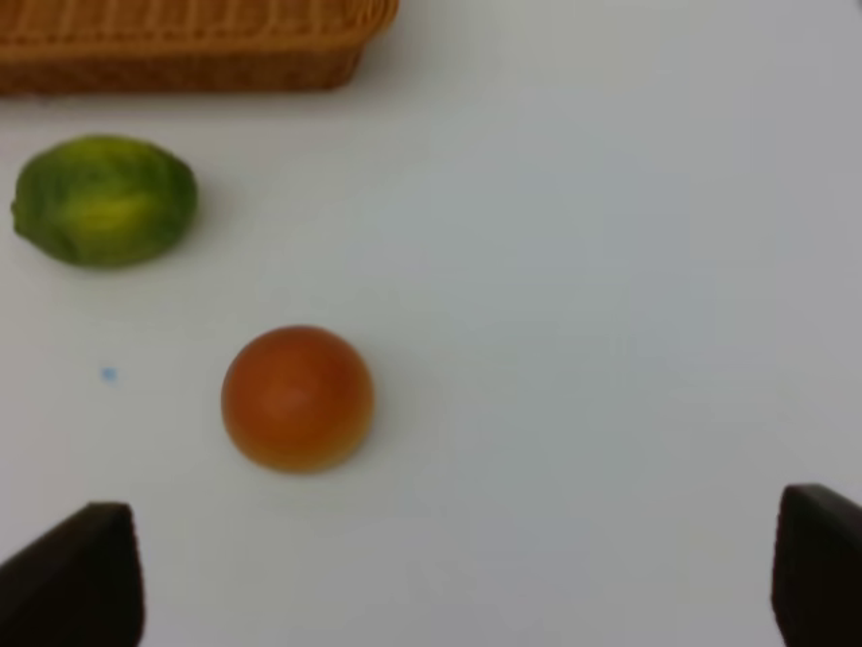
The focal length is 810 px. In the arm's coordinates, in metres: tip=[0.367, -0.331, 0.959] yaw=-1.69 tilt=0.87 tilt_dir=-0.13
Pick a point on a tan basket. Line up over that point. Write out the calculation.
Tan basket: pixel (61, 46)
Going straight down, the gripper lands: below the image
Offset right in the image: about -0.183 m
Offset up in the image: about 0.286 m
Image right, in the arm's axes = (cos(yaw), sin(yaw)) = (cos(-1.69), sin(-1.69)) = (-0.119, -0.993)
Image up, in the arm's axes = (-sin(yaw), cos(yaw)) = (0.993, -0.119)
Move = offset right * image right + offset up * image up = -0.183 * (-0.119, -0.993) + 0.286 * (0.993, -0.119) = (0.306, 0.148) m
New position = tip + move = (0.367, -0.331) + (0.306, 0.148) = (0.673, -0.183) m
Distance to move = sqrt(0.306^2 + 0.148^2) = 0.340 m
Lined up already (within 0.02 m)? 0.340 >= 0.02, so no
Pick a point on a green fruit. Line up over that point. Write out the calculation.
Green fruit: pixel (103, 201)
Going straight down, the gripper lands: below the image
Offset right in the image: about -0.149 m
Offset up in the image: about 0.197 m
Image right, in the arm's axes = (cos(yaw), sin(yaw)) = (cos(-1.69), sin(-1.69)) = (-0.119, -0.993)
Image up, in the arm's axes = (-sin(yaw), cos(yaw)) = (0.993, -0.119)
Move = offset right * image right + offset up * image up = -0.149 * (-0.119, -0.993) + 0.197 * (0.993, -0.119) = (0.213, 0.125) m
New position = tip + move = (0.367, -0.331) + (0.213, 0.125) = (0.580, -0.206) m
Distance to move = sqrt(0.213^2 + 0.125^2) = 0.247 m
Lined up already (within 0.02 m)? 0.247 >= 0.02, so no
